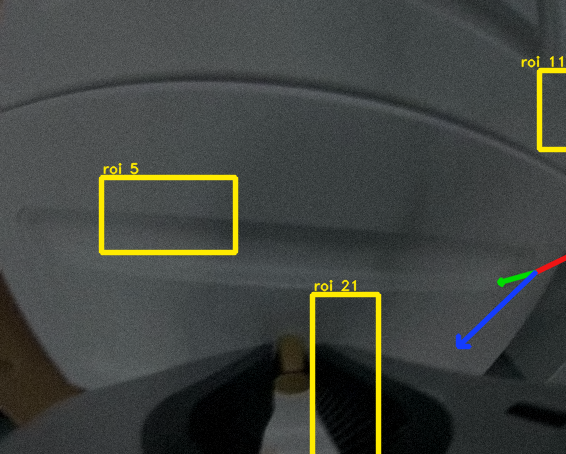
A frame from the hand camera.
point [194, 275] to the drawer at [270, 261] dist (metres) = 0.041
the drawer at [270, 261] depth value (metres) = 0.110
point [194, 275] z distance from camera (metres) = 0.111
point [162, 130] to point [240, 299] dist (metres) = 0.087
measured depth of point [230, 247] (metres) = 0.109
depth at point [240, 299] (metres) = 0.114
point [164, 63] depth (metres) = 0.070
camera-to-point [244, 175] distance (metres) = 0.087
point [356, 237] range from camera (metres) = 0.111
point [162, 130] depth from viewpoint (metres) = 0.079
